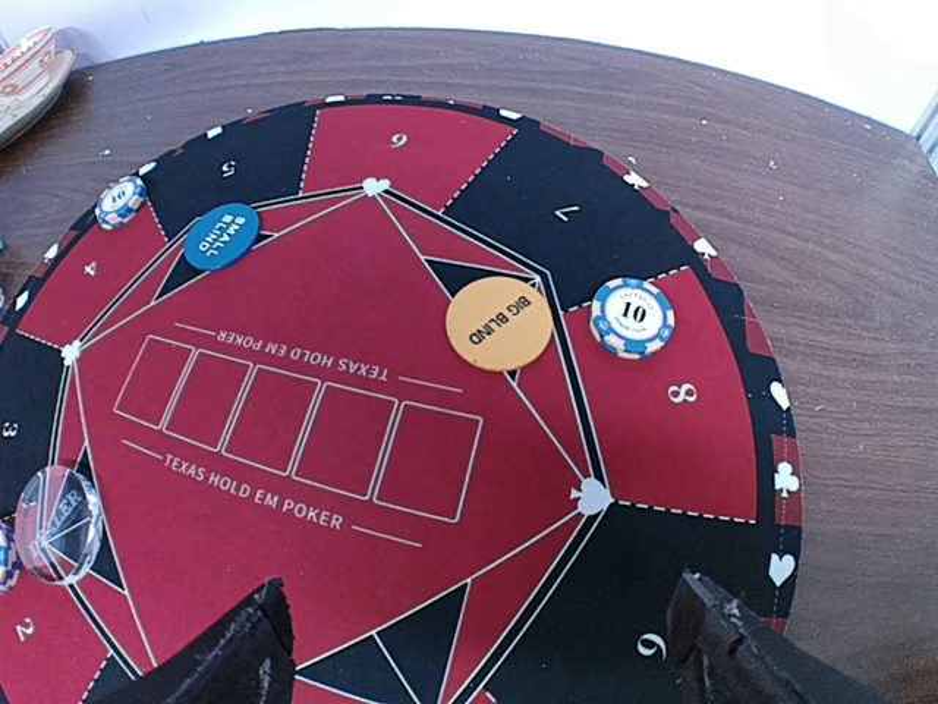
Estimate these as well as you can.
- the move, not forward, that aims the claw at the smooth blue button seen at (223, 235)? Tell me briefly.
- 14.7 cm left and 4.4 cm up, roughly.
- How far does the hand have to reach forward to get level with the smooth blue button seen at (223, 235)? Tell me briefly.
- Around 19.7 cm to go.
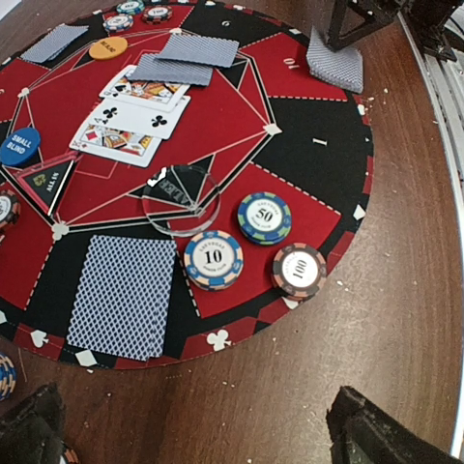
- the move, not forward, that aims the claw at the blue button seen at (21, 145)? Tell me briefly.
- 17.5 cm left and 5.6 cm up, roughly.
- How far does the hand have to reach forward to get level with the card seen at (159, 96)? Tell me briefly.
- Around 26.7 cm to go.
